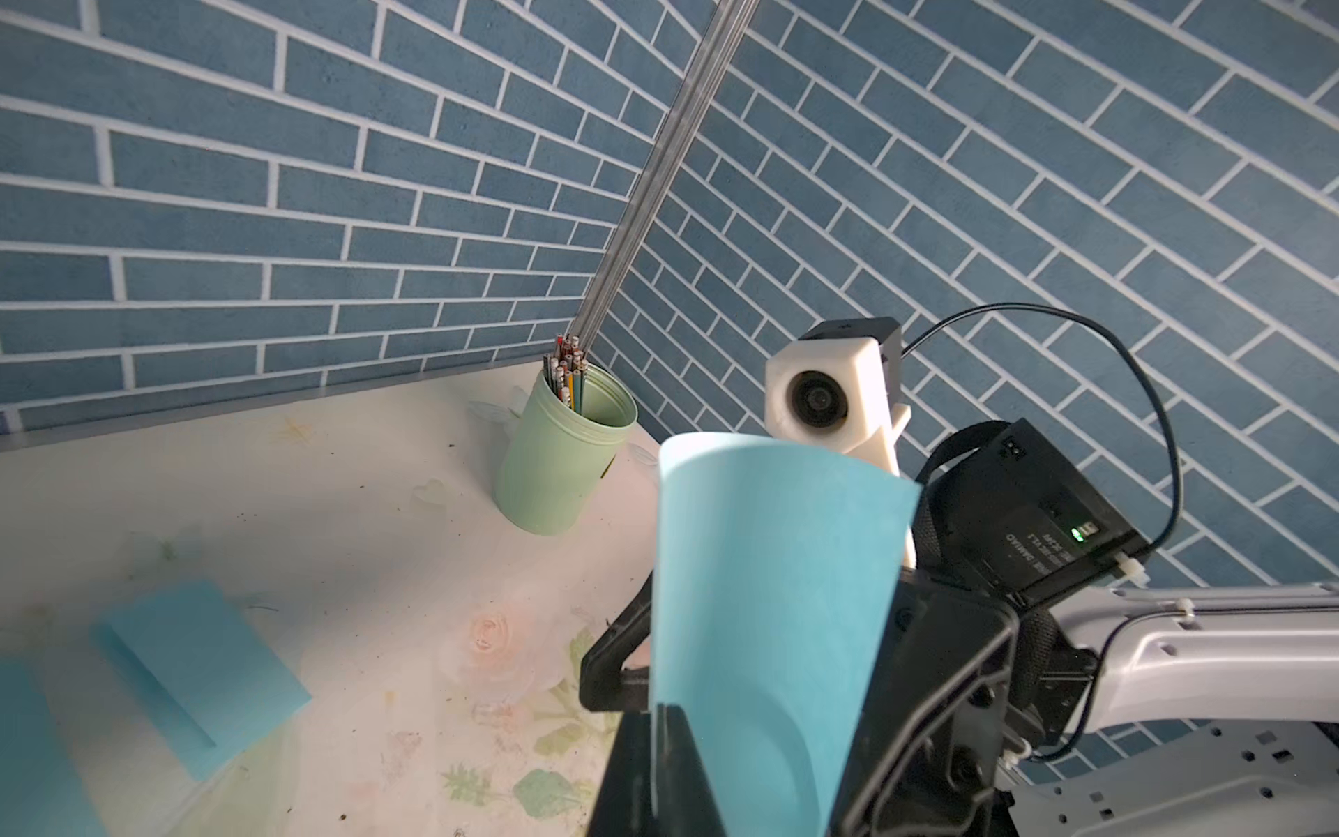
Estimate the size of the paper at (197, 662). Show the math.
True span ≈ 12.2 cm
Edges: (148, 596), (255, 741)
Span in the image = √((255 - 148)² + (741 - 596)²) = 180 px
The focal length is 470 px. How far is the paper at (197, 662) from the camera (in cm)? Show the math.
Depth = focal length · true span / span in the image = 470 · 12.2 / 180 = 31.9 cm
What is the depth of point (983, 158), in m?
0.519
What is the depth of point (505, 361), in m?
0.745
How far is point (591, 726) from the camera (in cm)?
41.1
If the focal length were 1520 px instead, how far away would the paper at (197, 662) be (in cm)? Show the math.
Depth = focal length · true span / span in the image = 1520 · 12.2 / 180 = 103.0 cm
